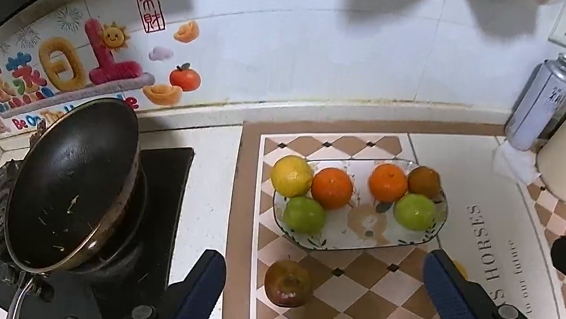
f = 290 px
Operator: narrower than 0.14 meters, the dark red apple at (288, 282)? True or false?
Robot: True.
Operator: how far away is the dark red apple at (288, 282) from the camera in this shot
Robot: ~0.330 meters.
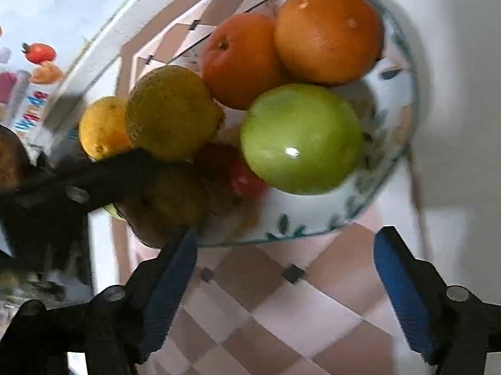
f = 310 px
Operator: narrower than 0.03 meters, the green apple at (301, 137)? True or false?
Robot: False.
Operator: how far away is the green apple at (301, 137) from the camera in this shot
Robot: ~0.133 meters.
